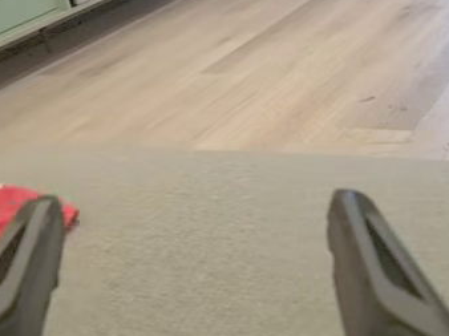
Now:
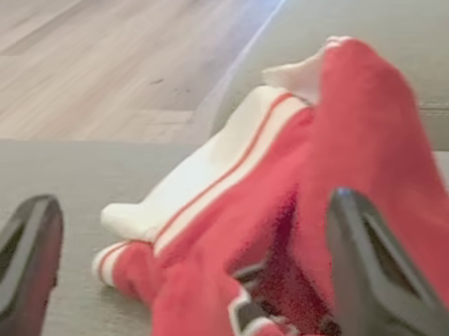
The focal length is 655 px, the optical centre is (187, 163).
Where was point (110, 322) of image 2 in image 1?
out of view
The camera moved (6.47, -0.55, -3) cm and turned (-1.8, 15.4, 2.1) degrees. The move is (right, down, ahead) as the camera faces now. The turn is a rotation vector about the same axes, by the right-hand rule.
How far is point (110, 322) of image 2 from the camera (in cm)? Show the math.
In image 1: out of view, so can't triangulate
Depth by eye ≈ 26.9 cm
